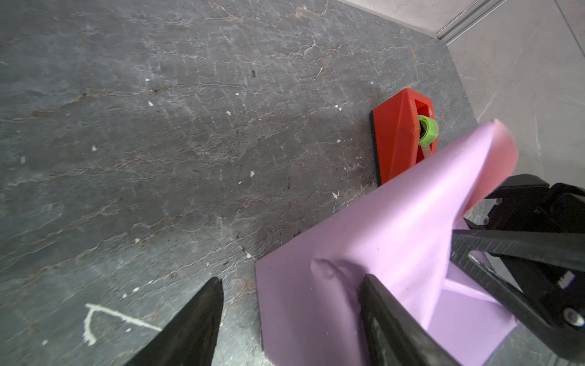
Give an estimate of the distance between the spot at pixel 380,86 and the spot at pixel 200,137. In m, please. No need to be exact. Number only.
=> 0.33
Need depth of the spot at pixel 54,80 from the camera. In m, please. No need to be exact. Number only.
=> 0.17
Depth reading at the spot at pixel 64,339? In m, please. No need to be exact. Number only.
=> 0.14
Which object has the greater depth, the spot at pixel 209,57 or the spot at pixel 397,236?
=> spot at pixel 209,57
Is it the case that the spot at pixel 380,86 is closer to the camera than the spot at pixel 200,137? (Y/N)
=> N
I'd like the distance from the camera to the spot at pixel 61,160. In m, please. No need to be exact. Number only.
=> 0.16
